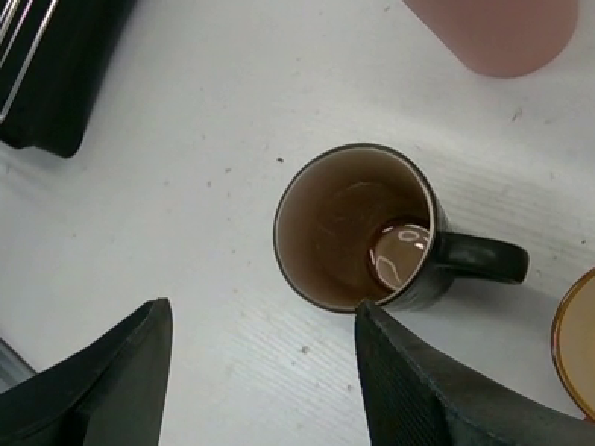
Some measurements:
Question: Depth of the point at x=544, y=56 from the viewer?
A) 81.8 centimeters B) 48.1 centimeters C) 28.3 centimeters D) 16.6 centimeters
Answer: C

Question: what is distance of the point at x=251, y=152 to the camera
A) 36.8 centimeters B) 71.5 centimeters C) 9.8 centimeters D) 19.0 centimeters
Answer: A

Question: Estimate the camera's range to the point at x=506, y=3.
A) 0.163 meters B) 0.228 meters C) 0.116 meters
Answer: B

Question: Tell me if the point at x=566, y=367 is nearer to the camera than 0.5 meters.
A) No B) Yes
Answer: B

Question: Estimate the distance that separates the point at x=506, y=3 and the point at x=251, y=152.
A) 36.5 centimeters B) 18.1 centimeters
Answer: B

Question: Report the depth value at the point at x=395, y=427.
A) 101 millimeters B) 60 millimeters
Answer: A

